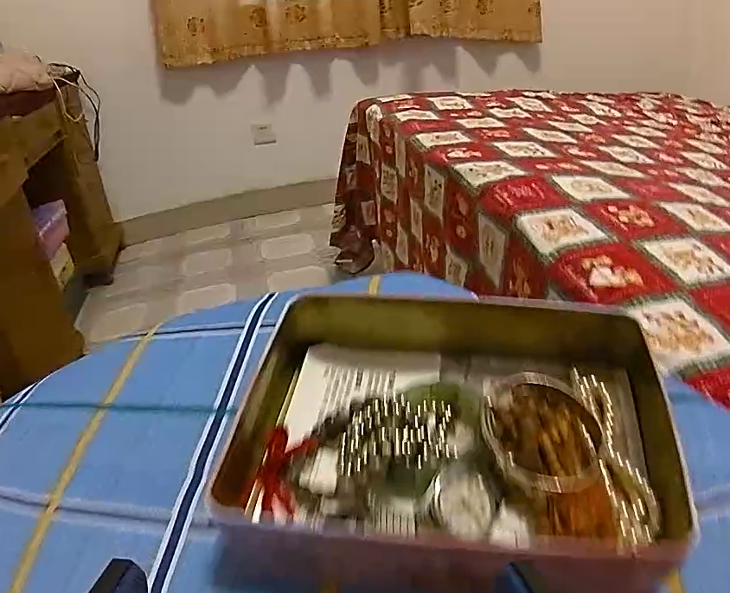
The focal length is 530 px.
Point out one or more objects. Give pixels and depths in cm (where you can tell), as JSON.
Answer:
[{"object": "open tin", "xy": [451, 545], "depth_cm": 17.0}, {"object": "red ribbon", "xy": [284, 465], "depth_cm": 24.9}, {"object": "clear bangle", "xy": [546, 435]}]

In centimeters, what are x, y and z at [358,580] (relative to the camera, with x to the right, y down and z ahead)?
(-0.1, 11.3, 19.3)

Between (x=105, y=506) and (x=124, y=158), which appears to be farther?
(x=124, y=158)

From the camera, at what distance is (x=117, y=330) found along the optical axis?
5.007 feet

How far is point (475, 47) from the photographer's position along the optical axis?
205.3cm

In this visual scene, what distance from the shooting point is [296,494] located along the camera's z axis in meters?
0.237

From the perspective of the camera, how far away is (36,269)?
1135mm

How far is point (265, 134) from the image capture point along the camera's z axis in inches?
81.42

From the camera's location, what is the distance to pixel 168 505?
0.240m

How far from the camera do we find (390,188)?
1.073m

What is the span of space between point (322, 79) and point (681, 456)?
81.34 inches

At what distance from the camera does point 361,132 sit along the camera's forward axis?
4.146 feet

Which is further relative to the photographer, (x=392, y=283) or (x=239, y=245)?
(x=239, y=245)

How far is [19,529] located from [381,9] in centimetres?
206.5

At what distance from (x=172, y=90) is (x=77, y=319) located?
0.948 metres

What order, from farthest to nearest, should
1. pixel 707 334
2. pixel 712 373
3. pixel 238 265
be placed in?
pixel 238 265 → pixel 707 334 → pixel 712 373

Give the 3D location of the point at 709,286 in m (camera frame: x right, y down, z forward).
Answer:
(0.310, -0.028, 0.411)

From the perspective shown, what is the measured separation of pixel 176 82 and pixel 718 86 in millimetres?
2435
